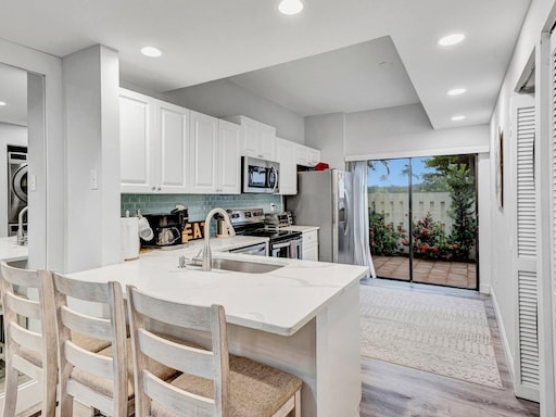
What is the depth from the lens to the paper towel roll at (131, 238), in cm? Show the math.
Edge pixels: (129, 217), (131, 259)
True size across the line of sight ≈ 31.5 cm
Size in the image = √((131 − 129)² + (259 − 217)²) = 42 px
Focal length ≈ 340 px
Depth = focal length × true size / size in the image = 340 × 31.5 / 42 = 255.0 cm
